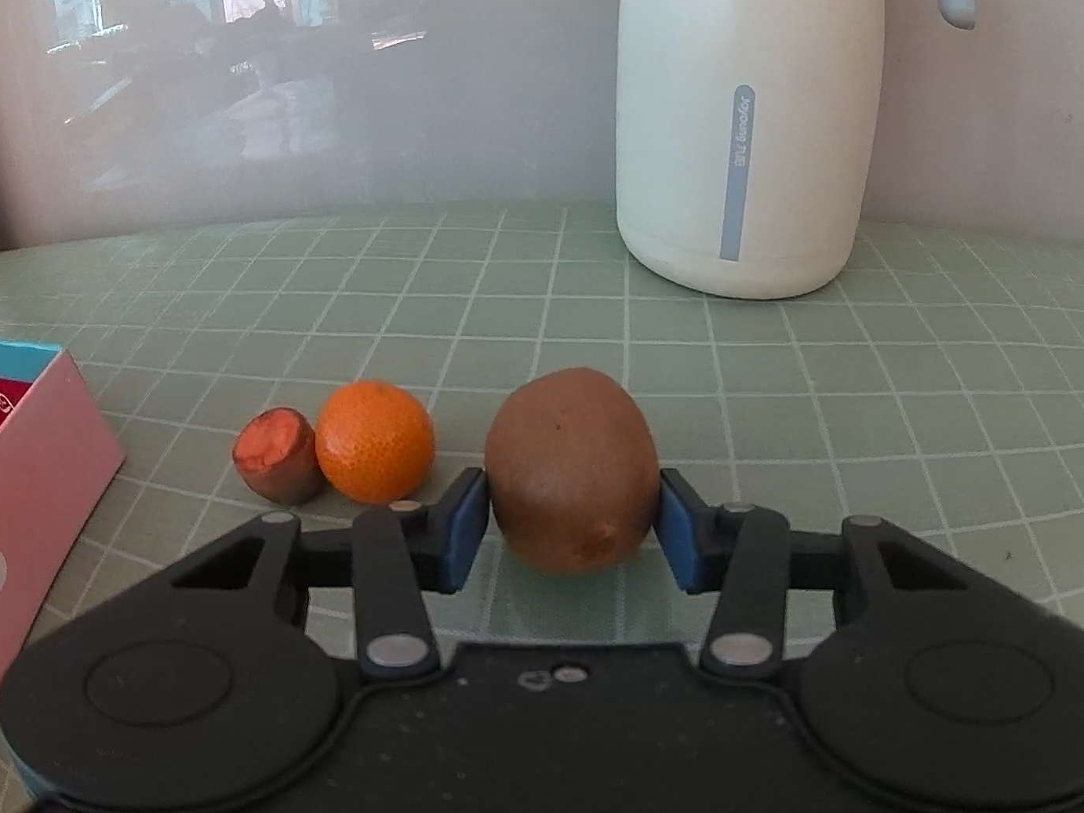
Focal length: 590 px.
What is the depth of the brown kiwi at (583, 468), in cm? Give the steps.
Physical size: about 3.7 cm
Edges: (489, 488), (656, 454)
Size in pixels = sqrt((656 - 489)^2 + (488 - 454)^2) = 170 px
Distance = focal length * physical size / size in pixels = 590 * 3.7 / 170 = 12.8 cm
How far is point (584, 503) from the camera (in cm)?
11.6
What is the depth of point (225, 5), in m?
0.31
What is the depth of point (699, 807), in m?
0.04
